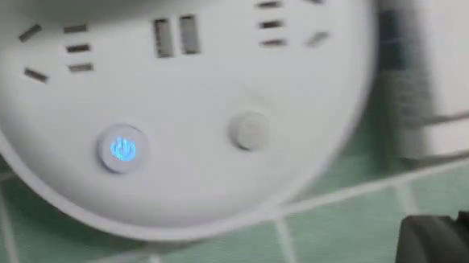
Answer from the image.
**The arm nudges the plain round button located at column 251, row 130 directly toward the blue-lit power button located at column 122, row 140. In which image direction does the plain round button located at column 251, row 130 move, left or right? Answer in JSON.**
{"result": "left"}

**To grab the plain round button located at column 251, row 130 from the side while staying clear of the blue-lit power button located at column 122, row 140, approach from its right or left side, camera's view? Answer in JSON.**
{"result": "right"}

